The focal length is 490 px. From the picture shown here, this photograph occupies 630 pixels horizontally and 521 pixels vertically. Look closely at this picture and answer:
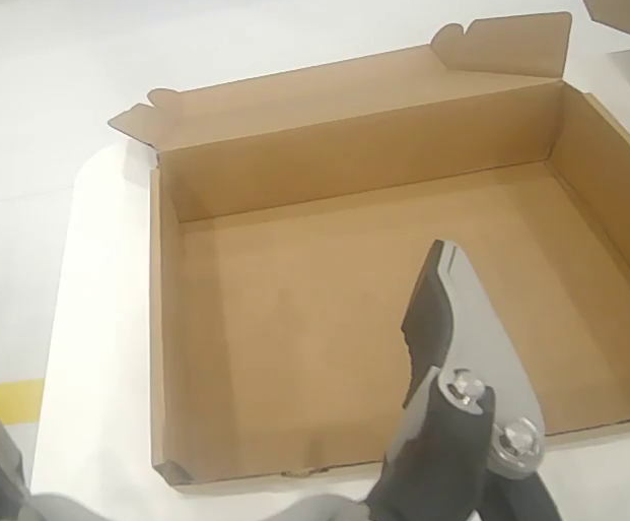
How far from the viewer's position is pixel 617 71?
0.501 metres

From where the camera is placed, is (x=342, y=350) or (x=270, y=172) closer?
(x=342, y=350)

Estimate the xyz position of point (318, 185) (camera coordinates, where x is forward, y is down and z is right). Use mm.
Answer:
(405, -61, 2)

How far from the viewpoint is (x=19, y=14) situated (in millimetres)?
2109

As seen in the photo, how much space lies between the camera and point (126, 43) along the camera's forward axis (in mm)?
1883

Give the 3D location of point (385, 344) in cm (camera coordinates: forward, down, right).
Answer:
(34.2, 5.5, 4.4)

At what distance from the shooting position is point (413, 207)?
40.8 cm

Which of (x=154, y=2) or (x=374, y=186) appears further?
(x=154, y=2)

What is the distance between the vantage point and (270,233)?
394 mm

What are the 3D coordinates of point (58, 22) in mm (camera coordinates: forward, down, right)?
(2034, -1138, -1197)

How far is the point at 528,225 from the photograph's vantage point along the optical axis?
0.395 m

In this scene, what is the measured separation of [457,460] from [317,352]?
0.852ft

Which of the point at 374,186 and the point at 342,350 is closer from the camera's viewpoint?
the point at 342,350

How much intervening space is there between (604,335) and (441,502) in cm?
31.2

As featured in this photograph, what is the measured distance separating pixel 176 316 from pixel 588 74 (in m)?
0.442

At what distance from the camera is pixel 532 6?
187.0cm

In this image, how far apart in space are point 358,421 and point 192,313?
0.437ft

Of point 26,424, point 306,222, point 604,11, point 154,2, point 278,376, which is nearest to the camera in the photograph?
point 278,376

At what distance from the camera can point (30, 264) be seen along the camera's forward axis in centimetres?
124.8

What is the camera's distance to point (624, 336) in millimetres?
345

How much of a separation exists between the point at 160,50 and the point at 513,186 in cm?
179.6

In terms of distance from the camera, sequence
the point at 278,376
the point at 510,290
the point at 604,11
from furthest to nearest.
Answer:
1. the point at 604,11
2. the point at 510,290
3. the point at 278,376

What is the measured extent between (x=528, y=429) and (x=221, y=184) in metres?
0.325
